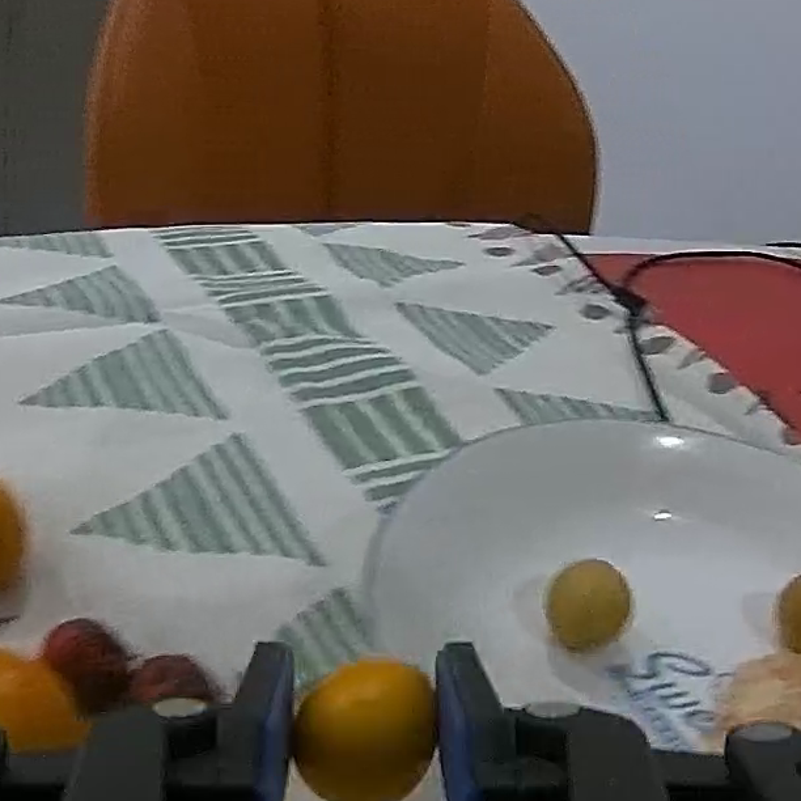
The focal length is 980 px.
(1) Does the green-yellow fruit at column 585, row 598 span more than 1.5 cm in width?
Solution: Yes.
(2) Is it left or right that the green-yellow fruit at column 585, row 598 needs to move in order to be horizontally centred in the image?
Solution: Left.
